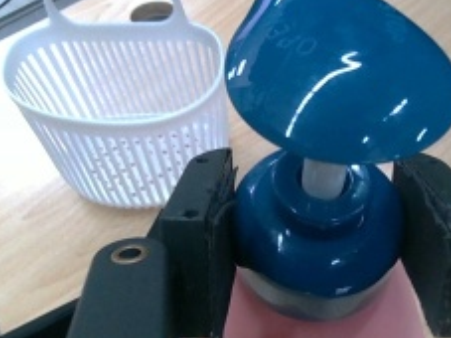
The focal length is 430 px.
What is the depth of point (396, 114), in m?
0.066
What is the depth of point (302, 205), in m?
0.086
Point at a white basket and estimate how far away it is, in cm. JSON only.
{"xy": [114, 84], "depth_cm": 32.5}
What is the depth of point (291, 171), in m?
0.089
